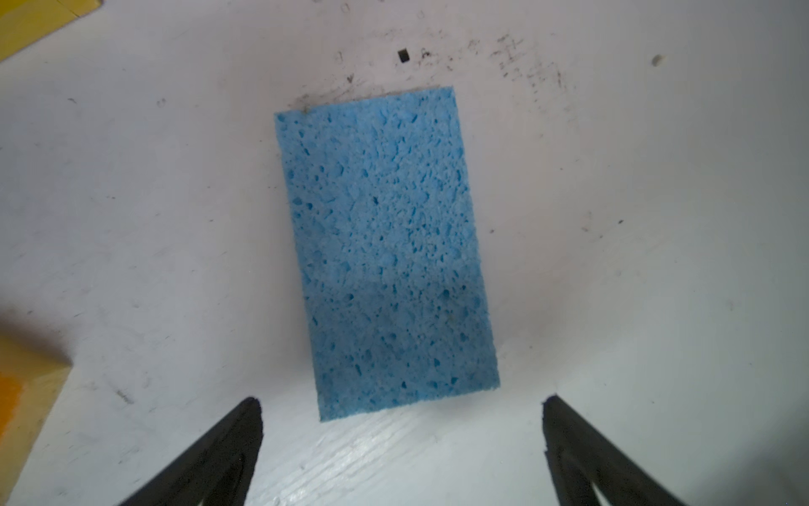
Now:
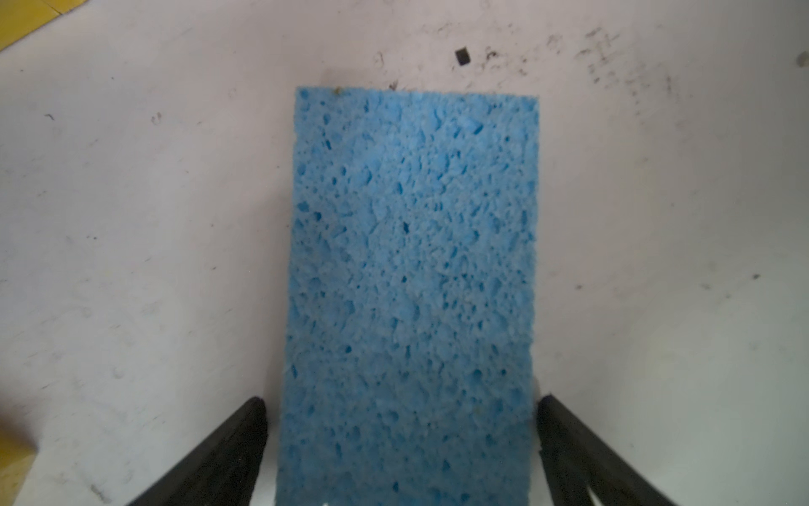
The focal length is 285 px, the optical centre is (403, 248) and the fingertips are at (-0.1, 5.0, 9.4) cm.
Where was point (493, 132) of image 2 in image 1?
[425, 118]
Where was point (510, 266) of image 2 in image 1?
[455, 212]
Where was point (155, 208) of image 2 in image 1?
[162, 173]
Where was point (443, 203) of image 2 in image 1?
[399, 177]
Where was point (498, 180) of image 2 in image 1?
[435, 152]
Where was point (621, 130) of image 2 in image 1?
[524, 112]
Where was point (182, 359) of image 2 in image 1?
[187, 291]
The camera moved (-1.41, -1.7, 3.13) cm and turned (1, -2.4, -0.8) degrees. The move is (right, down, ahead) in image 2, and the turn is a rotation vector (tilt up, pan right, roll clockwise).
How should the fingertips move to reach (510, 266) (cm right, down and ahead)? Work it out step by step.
In image 1: (455, 212)
Lens distortion: small
Without the rotation = (455, 212) rotated by (-1, 2.4, 0.8) degrees = (468, 218)
Shift in y = 218 - 266 = -48 px
Pixels from centre = 218 - 248 = -30 px
Depth = (focal length × move down - pixels from centre × move ahead) / shift = (285 × (-1.7) - (-30) × 3.13) / (-48) = (-484.5 - (-93.9)) / (-48) = -390.6 / (-48) = 8.1 cm
Right of the camera = (x - centre x) × depth / focal length = (510 - 403) × 8.1 / 285 = 3.0 cm
Down from the camera = (y - centre y) × depth / focal length = (266 - 248) × 8.1 / 285 = 0.5 cm
Offset = (right, down, depth) - fingertips = (3.0, 0.5, 8.1) - (-0.1, 5.0, 9.4) = (3.1, -4.5, -1.3) cm
Would the fingertips close on that exact spot? no
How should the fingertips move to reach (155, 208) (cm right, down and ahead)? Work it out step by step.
In image 1: (162, 173)
Lens distortion: small, but non-square pixels can throw off triangulation
Depth by eye ≈ 9.9 cm
Right of the camera = (x - centre x) × depth / focal length = (155 - 403) × 9.9 / 285 = -8.6 cm
Down from the camera = (y - centre y) × depth / focal length = (208 - 248) × 9.9 / 285 = -1.4 cm
Offset = (right, down, depth) - fingertips = (-8.6, -1.4, 9.9) - (-0.1, 5.0, 9.4) = (-8.5, -6.4, 0.5) cm
Would the fingertips close on that exact spot? no
